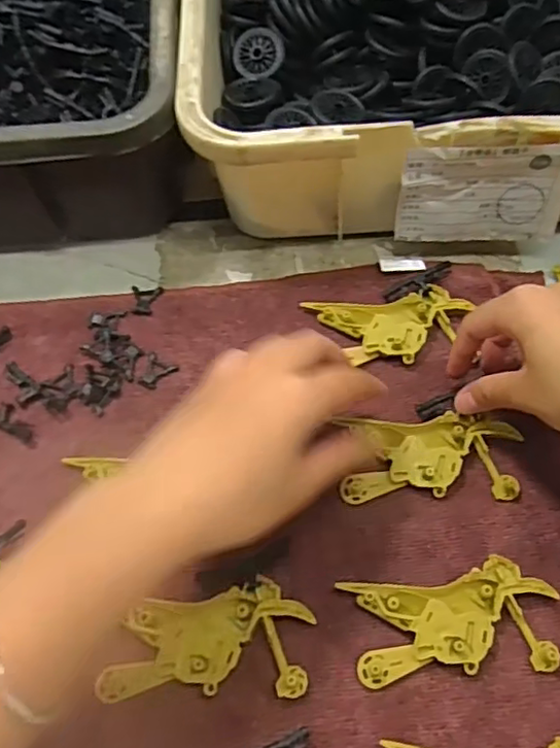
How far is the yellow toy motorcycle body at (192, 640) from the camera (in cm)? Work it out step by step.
Endpoints: (94, 684), (309, 679)
Real span: about 10.3 cm
Apparent span = sqrt((309 - 94)^2 + (684 - 679)^2) = 215 px
Focal length: about 640 px
Distance = focal length * real span / apparent span = 640 * 10.3 / 215 = 30.7 cm
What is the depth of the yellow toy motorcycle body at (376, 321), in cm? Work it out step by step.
Endpoints: (320, 323), (474, 304)
Real span: about 9.5 cm
Apparent span = sqrt((474 - 320)^2 + (323 - 304)^2) = 155 px
Distance = focal length * real span / apparent span = 640 * 9.5 / 155 = 39.2 cm
